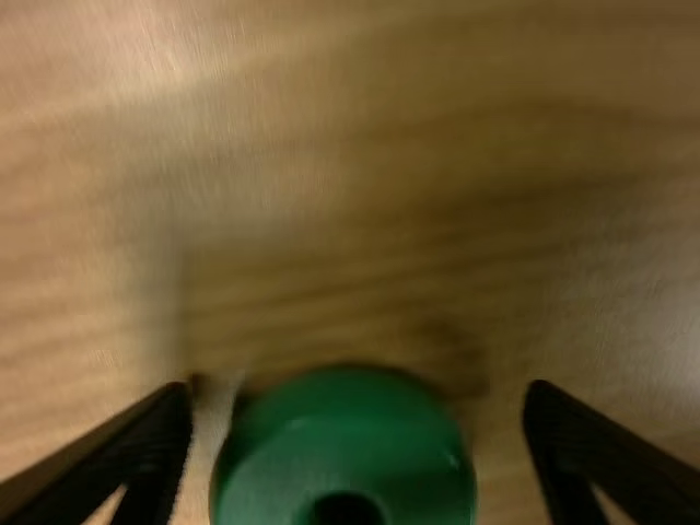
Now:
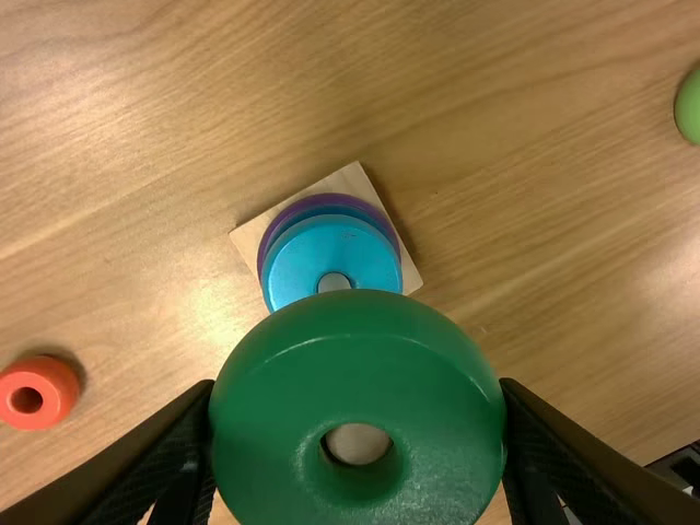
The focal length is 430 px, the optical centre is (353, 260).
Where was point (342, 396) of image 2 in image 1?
moved
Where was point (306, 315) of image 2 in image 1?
on the gripper
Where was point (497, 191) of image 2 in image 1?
out of view
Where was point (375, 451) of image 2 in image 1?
moved
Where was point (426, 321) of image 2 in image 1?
on the gripper
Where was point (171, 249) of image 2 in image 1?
out of view
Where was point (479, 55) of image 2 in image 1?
out of view
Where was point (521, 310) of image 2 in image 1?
out of view
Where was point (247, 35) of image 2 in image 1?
out of view
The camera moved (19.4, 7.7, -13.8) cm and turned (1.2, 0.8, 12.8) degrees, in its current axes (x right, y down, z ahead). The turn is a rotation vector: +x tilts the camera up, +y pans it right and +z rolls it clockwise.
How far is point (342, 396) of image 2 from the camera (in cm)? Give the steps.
In image 1: it moved, so can't triangulate
Depth by eye: about 6.7 cm
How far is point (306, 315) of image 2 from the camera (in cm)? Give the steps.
In image 1: it moves with the camera, so can't triangulate
Depth by eye: about 7.0 cm
